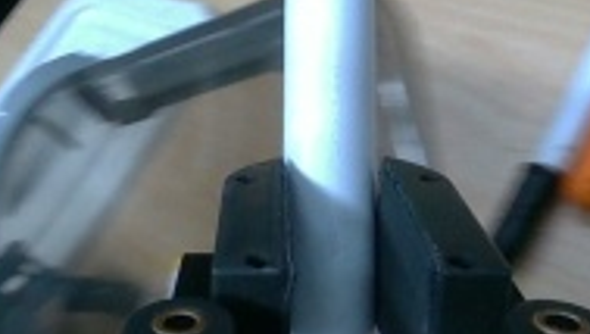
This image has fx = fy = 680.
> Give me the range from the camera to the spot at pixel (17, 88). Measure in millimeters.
472 mm
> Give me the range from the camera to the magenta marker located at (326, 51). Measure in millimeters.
105 mm
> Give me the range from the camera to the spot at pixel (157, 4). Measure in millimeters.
461 mm
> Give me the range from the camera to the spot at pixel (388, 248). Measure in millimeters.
95 mm
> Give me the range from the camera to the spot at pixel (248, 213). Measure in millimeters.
88 mm
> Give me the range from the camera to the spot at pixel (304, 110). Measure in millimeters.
104 mm
